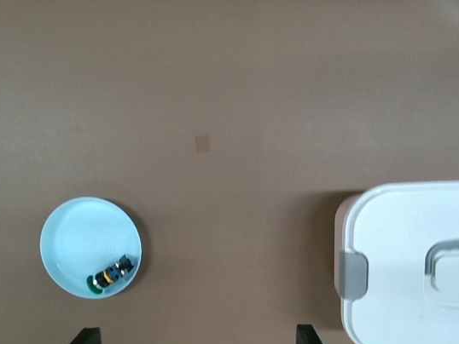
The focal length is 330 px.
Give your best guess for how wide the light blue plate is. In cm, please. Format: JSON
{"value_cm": 18.4}
